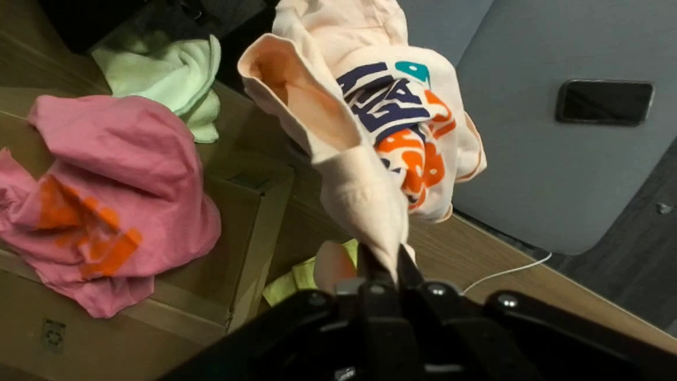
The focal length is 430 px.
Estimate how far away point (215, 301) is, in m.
0.53
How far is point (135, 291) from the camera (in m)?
0.54
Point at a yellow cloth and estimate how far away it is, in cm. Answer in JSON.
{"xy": [297, 280], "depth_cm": 78.6}
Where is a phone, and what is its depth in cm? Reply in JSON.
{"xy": [604, 102], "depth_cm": 79.1}
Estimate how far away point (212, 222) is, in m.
0.50
